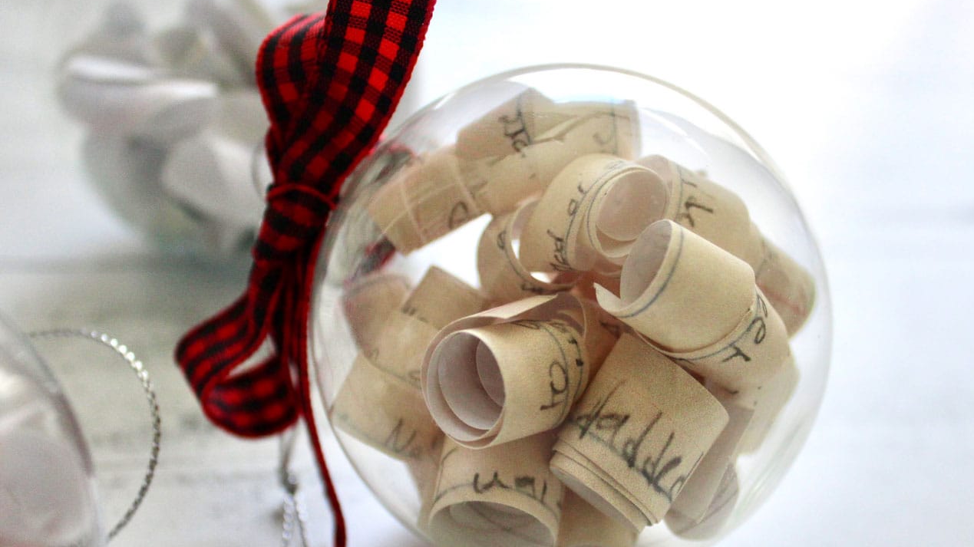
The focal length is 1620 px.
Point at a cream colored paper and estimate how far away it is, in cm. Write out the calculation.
Position in the image: (635, 433)
Edge pixels: (601, 509), (669, 360)
Size in pixels = sqrt((669 - 601)**2 + (509 - 360)**2) = 164 px
Actual size ~ 2.3 cm
Distance = focal length * actual size / size in pixels = 1620 * 2.3 / 164 = 22.7 cm
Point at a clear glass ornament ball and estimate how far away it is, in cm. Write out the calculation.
Position in the image: (543, 314)
Edge pixels: (345, 194), (797, 452)
Size in pixels = sqrt((797 - 345)**2 + (452 - 194)**2) = 520 px
Actual size ~ 7.8 cm
Distance = focal length * actual size / size in pixels = 1620 * 7.8 / 520 = 24.3 cm
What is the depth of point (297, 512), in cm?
28.1
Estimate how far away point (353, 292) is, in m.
0.26
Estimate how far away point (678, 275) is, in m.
0.22
